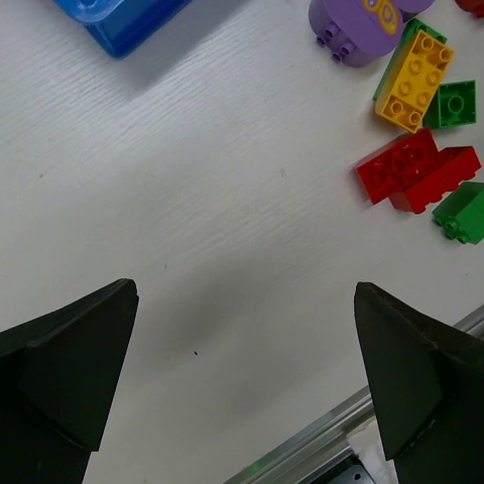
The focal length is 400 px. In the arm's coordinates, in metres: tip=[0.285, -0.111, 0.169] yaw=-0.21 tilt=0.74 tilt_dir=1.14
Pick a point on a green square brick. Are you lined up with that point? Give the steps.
Green square brick: at (474, 209)
Spot straight below the gripper: (211, 234)
Offset right in the picture ~ 0.201 m
Offset up in the picture ~ 0.019 m
Picture right, in the arm's axes = (cos(yaw), sin(yaw)) = (cos(-0.21), sin(-0.21)) = (0.978, -0.208)
Picture up, in the arm's axes = (-sin(yaw), cos(yaw)) = (0.208, 0.978)
Move = offset right * picture right + offset up * picture up = 0.201 * (0.978, -0.208) + 0.019 * (0.208, 0.978) = (0.201, -0.023) m
Goal = tip + move = (0.285, -0.111) + (0.201, -0.023) = (0.486, -0.134) m
Length of the move = sqrt(0.201**2 + (-0.023)**2) = 0.202 m
Lined up (within 0.02 m)? 0.202 >= 0.02, so no
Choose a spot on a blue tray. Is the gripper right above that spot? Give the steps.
Blue tray: at (120, 24)
Spot straight below the gripper: (211, 234)
Offset right in the picture ~ -0.055 m
Offset up in the picture ~ 0.134 m
Picture right, in the arm's axes = (cos(yaw), sin(yaw)) = (cos(-0.21), sin(-0.21)) = (0.978, -0.208)
Picture up, in the arm's axes = (-sin(yaw), cos(yaw)) = (0.208, 0.978)
Move = offset right * picture right + offset up * picture up = -0.055 * (0.978, -0.208) + 0.134 * (0.208, 0.978) = (-0.026, 0.142) m
Goal = tip + move = (0.285, -0.111) + (-0.026, 0.142) = (0.259, 0.031) m
Length of the move = sqrt((-0.026)**2 + 0.142**2) = 0.144 m
Lined up (within 0.02 m)? 0.144 >= 0.02, so no
